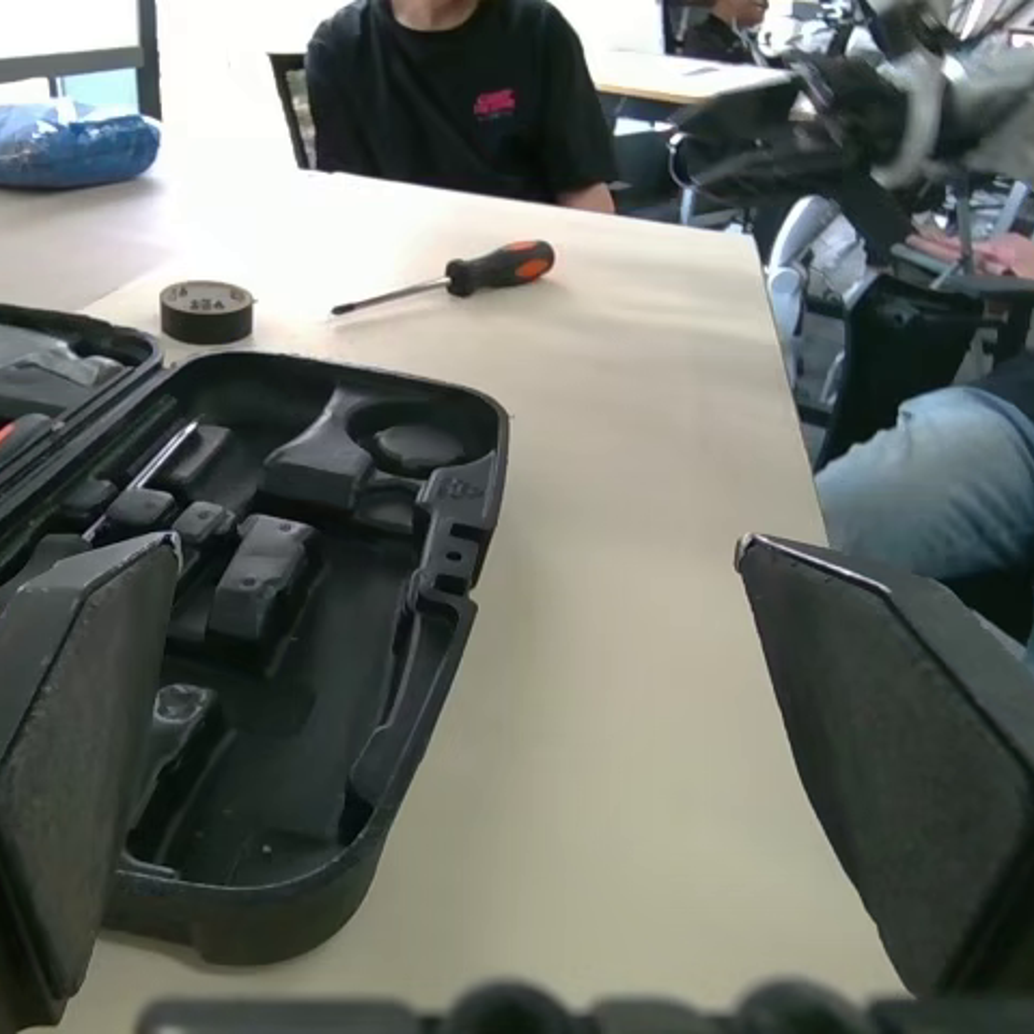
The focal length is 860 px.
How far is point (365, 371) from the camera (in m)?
0.359
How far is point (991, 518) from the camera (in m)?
0.951
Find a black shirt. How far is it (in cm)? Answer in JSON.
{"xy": [457, 98], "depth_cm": 101.8}
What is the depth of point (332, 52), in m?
1.056
